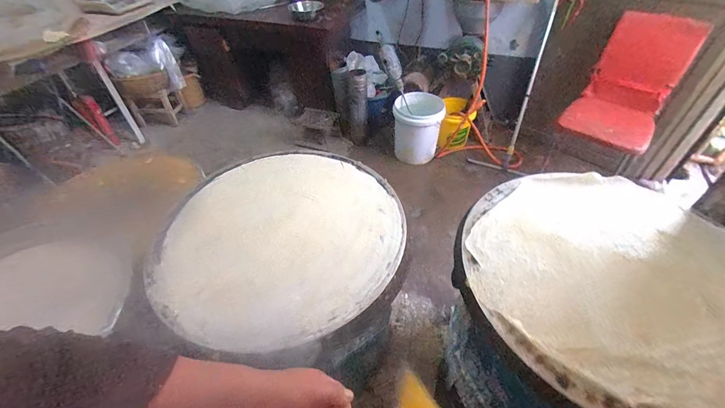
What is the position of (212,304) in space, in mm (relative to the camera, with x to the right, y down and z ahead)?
(-311, 208, 672)

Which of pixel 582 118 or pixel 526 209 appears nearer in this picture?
pixel 526 209

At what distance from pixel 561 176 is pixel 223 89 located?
7.795 feet

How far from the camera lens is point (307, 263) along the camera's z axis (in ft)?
2.38

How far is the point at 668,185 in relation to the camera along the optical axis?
2022 mm

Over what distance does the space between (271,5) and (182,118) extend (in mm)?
1138

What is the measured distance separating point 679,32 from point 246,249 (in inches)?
81.41

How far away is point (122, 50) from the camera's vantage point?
217.9 cm

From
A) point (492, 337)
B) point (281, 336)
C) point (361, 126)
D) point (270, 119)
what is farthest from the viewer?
point (270, 119)

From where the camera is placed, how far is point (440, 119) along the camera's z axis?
195.2cm

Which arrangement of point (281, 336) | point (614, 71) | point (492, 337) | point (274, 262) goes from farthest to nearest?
point (614, 71) > point (492, 337) > point (274, 262) > point (281, 336)

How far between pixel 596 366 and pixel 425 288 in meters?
0.92

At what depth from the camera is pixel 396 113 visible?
79.31 inches

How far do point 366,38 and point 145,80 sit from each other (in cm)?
158.7

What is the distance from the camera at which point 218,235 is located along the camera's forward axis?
81.3 centimetres

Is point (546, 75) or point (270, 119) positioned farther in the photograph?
point (270, 119)

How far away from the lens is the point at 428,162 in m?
2.10

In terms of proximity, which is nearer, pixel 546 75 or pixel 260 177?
pixel 260 177

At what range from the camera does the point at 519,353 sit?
577 mm

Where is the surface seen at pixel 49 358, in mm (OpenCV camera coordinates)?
(-268, 132, 277)

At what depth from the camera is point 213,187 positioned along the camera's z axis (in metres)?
0.93

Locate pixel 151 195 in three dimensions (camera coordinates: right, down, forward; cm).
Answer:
(-81.4, -3.1, 125.0)

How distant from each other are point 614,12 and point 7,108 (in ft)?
10.83
